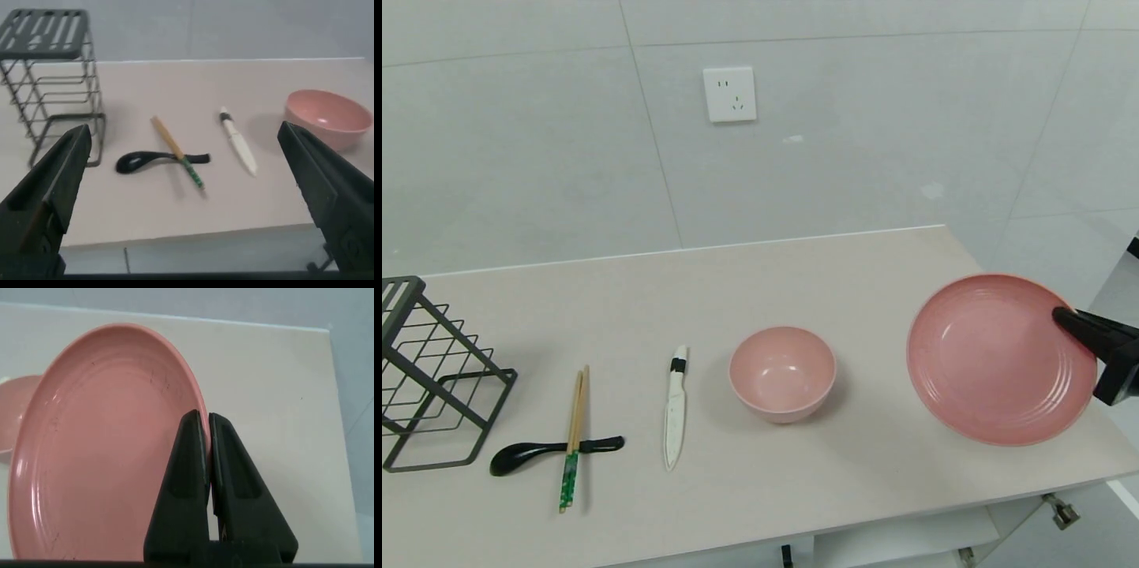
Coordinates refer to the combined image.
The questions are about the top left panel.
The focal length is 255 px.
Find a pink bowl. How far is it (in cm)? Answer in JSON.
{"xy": [329, 116], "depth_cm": 52.5}
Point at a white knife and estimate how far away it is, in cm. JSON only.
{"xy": [238, 140], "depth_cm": 48.6}
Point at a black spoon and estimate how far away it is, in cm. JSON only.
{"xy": [132, 162], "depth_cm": 40.6}
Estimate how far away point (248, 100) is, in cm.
64.1
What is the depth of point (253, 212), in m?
0.364
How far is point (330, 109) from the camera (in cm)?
52.3
